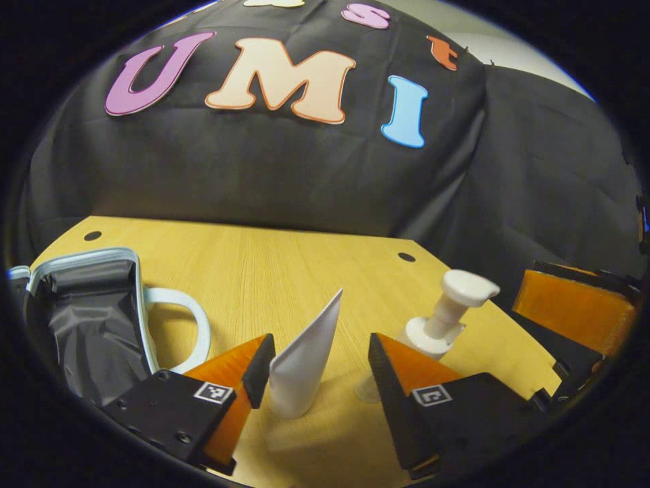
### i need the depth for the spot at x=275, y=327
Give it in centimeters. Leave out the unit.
26

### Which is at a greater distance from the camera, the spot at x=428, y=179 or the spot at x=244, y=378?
spot at x=428, y=179

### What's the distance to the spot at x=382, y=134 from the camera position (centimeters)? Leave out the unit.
52

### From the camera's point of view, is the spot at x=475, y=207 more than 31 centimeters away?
yes

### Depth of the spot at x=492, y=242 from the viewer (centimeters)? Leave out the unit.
54

